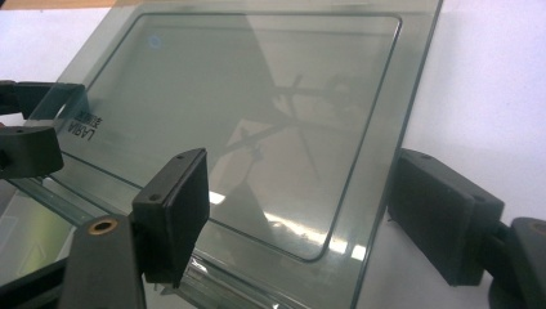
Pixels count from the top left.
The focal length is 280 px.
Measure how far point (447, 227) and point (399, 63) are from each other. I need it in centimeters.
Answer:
About 7.2 cm apart.
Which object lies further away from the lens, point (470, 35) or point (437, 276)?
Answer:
point (470, 35)
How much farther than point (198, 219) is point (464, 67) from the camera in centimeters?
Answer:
The gap is 3.2 cm.
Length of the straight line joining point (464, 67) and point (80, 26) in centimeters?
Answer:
My estimate is 29.8 cm.
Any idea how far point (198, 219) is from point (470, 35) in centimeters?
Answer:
They're about 12.9 cm apart.
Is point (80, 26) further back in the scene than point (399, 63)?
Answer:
Yes
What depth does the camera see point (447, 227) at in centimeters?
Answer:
I'd say 6.6 cm.
